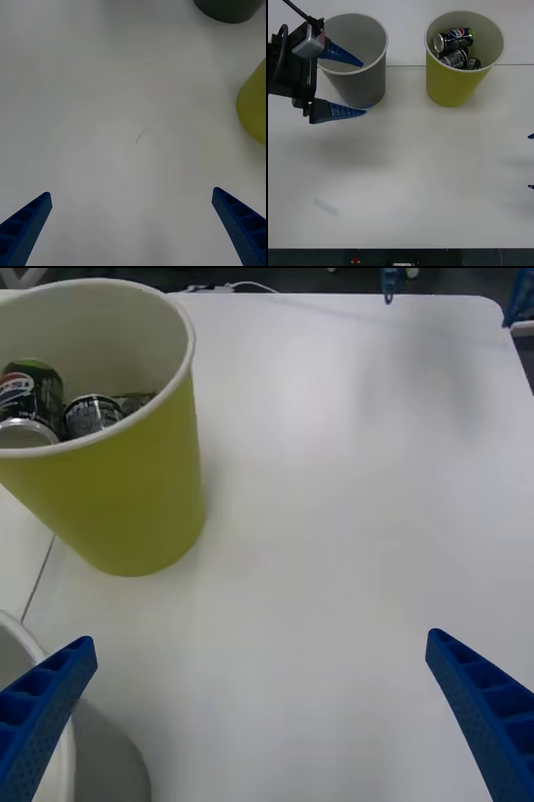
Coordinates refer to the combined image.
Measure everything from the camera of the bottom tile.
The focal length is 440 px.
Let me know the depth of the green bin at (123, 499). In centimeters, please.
roughly 36 centimeters
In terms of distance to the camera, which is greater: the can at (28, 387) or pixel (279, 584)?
pixel (279, 584)
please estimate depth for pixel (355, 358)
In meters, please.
roughly 0.65 meters
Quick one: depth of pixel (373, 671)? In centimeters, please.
roughly 42 centimeters
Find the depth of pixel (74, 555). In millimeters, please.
roughly 495 millimeters
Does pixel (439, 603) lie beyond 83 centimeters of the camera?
no
